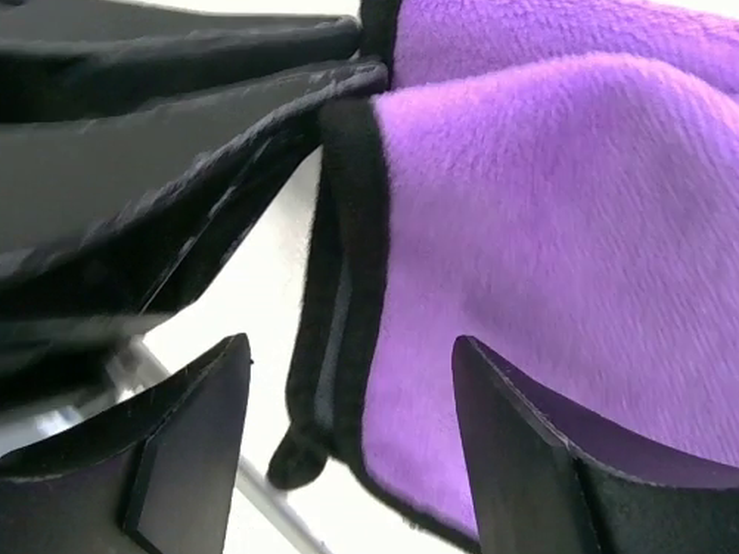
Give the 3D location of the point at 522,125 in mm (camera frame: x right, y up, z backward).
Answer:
(32, 32, -123)

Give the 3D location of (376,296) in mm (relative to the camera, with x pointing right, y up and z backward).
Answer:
(2, -6, -162)

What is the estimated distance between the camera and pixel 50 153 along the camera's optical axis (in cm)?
8.2

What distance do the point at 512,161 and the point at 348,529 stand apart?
19.4cm

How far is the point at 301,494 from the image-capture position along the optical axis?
25.8 centimetres

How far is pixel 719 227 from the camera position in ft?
0.393

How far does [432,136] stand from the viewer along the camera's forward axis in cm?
13.2

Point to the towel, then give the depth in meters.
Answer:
[580, 240], 0.134 meters

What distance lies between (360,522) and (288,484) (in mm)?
70

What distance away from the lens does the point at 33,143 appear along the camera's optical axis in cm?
8.0

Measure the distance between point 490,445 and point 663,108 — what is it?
0.073 metres

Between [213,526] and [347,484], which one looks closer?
[213,526]

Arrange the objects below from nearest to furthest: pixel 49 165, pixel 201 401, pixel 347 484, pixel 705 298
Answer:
pixel 49 165
pixel 201 401
pixel 705 298
pixel 347 484

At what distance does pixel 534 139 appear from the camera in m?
0.123

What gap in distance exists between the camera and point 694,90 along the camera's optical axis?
0.113 meters

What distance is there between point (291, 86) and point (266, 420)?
0.523 feet

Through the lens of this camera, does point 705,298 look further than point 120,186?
Yes

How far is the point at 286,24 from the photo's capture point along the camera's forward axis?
0.412 ft
